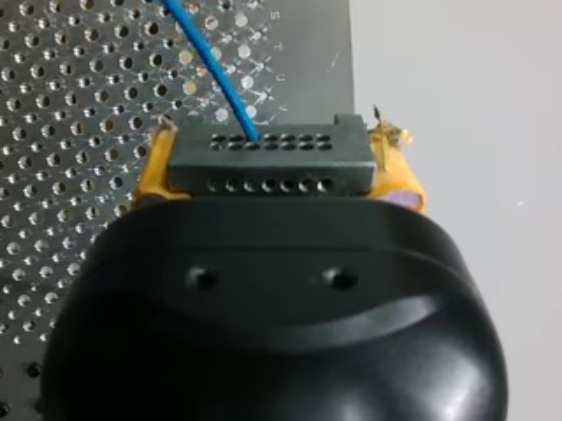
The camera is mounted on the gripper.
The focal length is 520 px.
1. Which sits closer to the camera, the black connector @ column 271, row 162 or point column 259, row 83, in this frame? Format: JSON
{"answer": "black connector @ column 271, row 162"}
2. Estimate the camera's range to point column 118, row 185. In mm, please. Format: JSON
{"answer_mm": 371}
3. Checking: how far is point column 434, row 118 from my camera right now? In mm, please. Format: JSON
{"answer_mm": 381}
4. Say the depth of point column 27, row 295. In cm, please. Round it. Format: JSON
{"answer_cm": 38}
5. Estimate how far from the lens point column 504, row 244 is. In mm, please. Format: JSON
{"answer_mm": 409}
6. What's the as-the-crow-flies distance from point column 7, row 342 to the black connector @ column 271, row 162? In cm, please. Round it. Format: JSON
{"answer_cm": 35}
